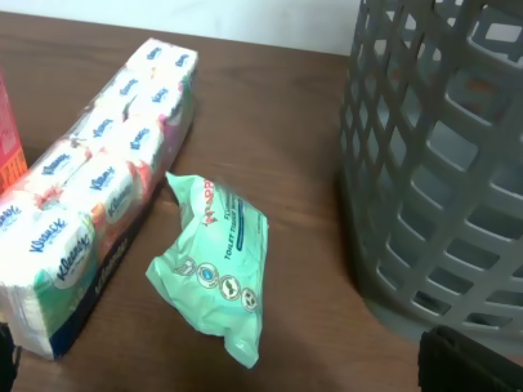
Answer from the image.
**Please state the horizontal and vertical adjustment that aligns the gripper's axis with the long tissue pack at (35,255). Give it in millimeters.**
left by 87 and down by 40

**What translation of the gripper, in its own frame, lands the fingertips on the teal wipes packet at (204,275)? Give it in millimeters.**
left by 7, down by 65 and forward by 116

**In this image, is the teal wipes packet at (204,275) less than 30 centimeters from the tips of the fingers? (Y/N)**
Y.

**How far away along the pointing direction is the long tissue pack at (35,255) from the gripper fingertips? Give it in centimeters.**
9.7

